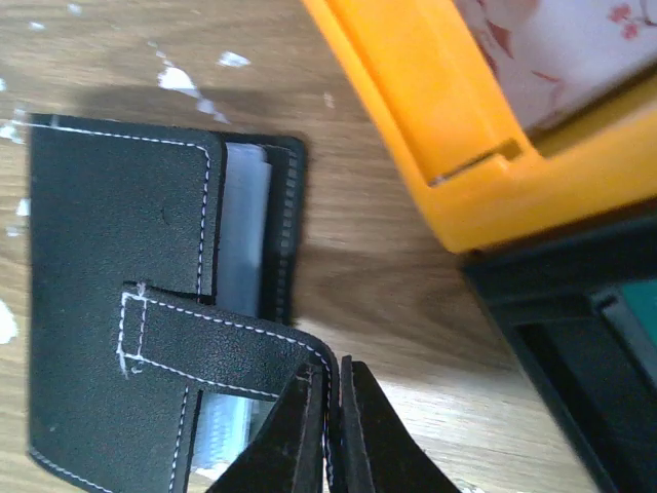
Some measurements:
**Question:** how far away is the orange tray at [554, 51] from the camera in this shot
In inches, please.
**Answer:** Roughly 4in from the viewpoint.

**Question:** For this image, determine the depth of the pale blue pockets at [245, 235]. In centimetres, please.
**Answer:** I'd say 11cm.

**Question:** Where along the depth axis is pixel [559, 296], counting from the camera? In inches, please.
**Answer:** The depth is 3in.

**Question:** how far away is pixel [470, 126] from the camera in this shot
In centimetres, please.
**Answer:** It's roughly 7cm from the lens.

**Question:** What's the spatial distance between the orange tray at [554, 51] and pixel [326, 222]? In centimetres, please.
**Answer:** Approximately 7cm.

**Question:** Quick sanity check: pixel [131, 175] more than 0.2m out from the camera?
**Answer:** Nope.

